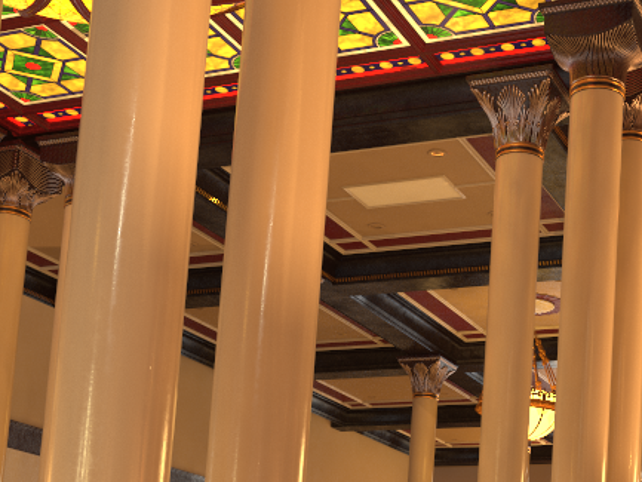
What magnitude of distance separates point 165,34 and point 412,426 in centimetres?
1410

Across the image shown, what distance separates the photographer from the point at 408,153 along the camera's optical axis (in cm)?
1221

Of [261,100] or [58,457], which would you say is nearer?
[58,457]

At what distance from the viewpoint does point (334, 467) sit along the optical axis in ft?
76.3

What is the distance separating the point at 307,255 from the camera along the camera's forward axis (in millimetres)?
4675

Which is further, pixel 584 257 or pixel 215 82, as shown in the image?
pixel 215 82

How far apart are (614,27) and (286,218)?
15.2 feet

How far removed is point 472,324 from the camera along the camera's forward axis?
17242 millimetres

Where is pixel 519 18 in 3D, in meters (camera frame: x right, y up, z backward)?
(1.41, 1.57, -9.72)

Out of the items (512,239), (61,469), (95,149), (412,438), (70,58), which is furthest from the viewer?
(412,438)

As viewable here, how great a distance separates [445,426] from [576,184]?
14.4 meters

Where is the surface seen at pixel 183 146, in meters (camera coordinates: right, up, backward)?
(-0.41, 0.27, -4.04)

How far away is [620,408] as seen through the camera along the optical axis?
8.74 m

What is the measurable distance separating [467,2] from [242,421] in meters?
5.77

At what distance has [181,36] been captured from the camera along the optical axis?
13.5ft

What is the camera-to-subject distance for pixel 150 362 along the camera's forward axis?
378cm

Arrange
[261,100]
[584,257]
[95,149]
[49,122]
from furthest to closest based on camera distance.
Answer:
[49,122], [584,257], [261,100], [95,149]

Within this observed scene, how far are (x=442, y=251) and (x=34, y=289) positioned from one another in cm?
531

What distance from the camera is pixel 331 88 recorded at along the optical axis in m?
4.95

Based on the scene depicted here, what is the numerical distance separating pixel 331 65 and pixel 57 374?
171cm

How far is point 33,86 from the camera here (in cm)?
1155

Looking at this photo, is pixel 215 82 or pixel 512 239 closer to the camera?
pixel 512 239

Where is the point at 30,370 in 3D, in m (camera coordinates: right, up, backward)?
(-3.56, -1.61, -16.42)
